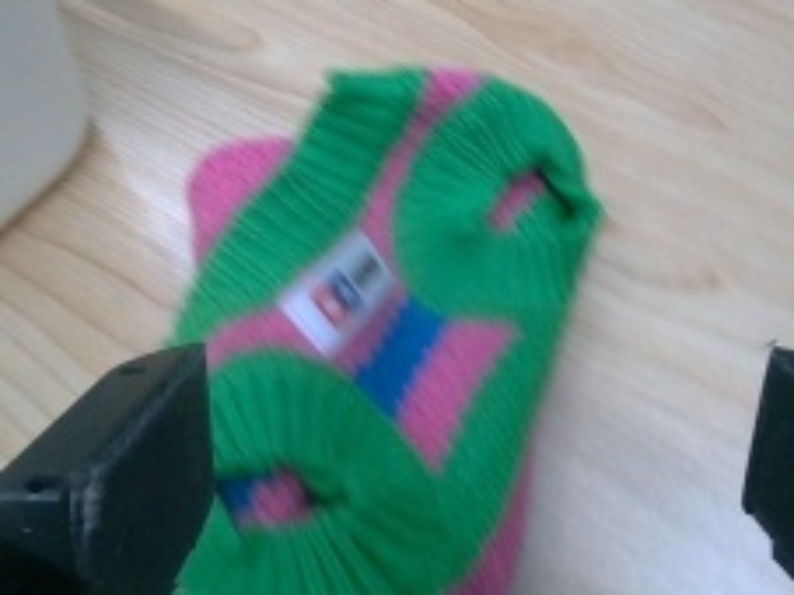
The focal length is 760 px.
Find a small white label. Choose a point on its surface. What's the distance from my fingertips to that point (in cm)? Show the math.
Where the fingertips would meet: pixel (464, 404), depth ≈ 11.2 cm
Small white label: pixel (337, 299), depth ≈ 16.2 cm
Forward = object depth - fingertip depth = 16.2 - 11.2 = 5.0 cm
Right of the fingertips ≈ -2.3 cm
Down from the fingertips ≈ -1.9 cm
Distance = √(forward² + right² + down²) = √(5.0² + (-2.3)² + (-1.9)²) = 5.8 cm
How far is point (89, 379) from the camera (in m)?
0.202
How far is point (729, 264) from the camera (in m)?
0.226
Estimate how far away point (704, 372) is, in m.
0.210
